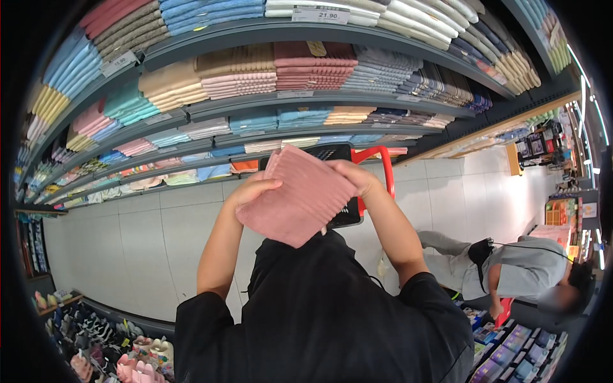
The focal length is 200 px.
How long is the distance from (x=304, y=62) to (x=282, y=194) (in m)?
0.30

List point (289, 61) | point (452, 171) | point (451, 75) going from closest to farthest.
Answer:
1. point (289, 61)
2. point (451, 75)
3. point (452, 171)

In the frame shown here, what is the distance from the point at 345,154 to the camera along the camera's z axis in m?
0.99

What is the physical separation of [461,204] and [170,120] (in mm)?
2863

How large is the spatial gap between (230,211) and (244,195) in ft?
0.16

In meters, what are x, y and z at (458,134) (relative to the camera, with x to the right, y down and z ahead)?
(0.831, -0.358, 0.866)

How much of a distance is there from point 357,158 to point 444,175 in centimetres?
176.8

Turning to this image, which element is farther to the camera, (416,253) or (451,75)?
(451,75)

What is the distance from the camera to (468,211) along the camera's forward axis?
2.04m

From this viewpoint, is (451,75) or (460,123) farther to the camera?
(460,123)

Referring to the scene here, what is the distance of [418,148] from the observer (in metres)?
1.30

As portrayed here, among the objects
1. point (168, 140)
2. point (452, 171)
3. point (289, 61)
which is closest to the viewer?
point (289, 61)

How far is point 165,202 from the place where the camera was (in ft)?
4.62

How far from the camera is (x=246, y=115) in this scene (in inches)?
26.59

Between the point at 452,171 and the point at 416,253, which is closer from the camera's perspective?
the point at 416,253

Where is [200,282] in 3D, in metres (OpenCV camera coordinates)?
(-0.243, 0.184, 0.340)

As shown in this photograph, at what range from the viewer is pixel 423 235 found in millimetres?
1461

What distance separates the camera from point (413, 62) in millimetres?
392

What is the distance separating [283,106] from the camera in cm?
65.6

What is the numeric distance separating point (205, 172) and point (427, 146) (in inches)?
61.19

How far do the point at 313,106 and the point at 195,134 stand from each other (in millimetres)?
492

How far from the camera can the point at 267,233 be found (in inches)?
15.39

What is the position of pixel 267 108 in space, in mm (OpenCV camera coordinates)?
(-180, -336, 686)
